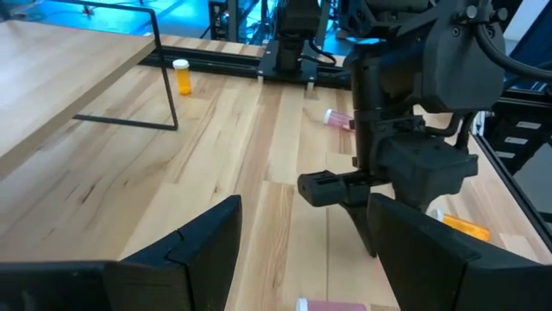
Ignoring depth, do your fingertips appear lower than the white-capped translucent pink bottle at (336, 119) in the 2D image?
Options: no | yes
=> yes
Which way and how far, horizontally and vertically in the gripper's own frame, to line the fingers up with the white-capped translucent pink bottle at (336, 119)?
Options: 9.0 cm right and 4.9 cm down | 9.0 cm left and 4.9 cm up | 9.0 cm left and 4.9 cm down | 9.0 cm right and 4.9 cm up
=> 9.0 cm right and 4.9 cm down
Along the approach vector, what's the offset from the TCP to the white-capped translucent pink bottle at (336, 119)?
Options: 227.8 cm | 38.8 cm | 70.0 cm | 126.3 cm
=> 38.8 cm
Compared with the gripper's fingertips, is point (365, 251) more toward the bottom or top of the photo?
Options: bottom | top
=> bottom
